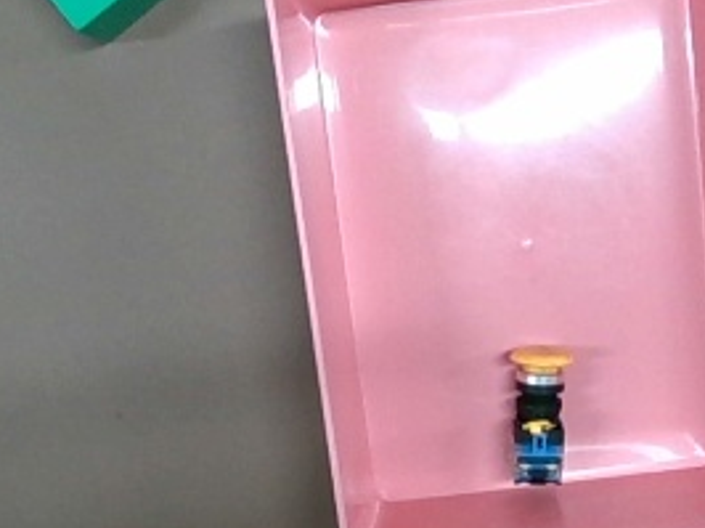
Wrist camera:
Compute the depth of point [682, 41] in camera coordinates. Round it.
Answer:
roughly 24 in
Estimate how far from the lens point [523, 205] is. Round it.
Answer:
roughly 24 in
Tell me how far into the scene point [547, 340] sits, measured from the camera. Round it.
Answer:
roughly 25 in
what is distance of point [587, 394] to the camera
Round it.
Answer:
roughly 25 in
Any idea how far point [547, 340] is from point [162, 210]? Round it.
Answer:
roughly 10 in
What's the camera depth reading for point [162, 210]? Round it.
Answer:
roughly 25 in
